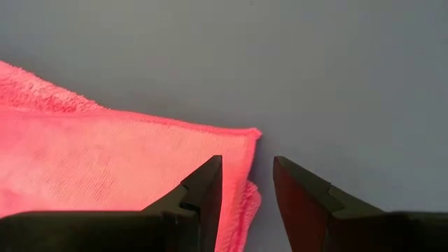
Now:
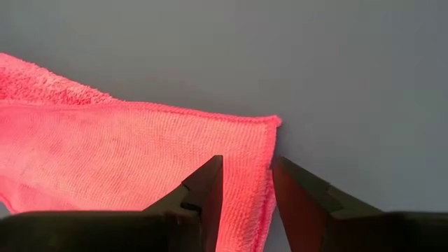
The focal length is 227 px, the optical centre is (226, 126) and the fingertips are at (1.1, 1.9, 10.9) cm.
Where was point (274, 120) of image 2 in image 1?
[253, 133]
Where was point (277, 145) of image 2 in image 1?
[256, 157]
